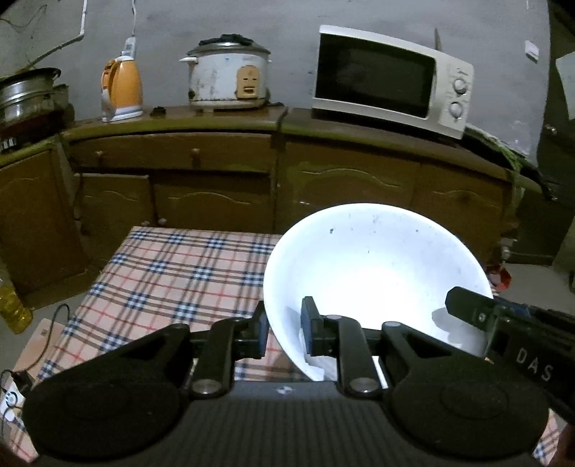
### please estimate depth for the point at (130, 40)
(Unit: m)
Approximately 0.805 m.

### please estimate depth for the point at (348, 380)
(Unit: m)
Approximately 0.063 m.

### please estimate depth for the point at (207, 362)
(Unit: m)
Approximately 0.072 m.

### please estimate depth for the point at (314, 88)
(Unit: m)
Approximately 0.619 m.

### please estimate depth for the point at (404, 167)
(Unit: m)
Approximately 0.637 m.

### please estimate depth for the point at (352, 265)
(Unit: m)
Approximately 0.205 m.

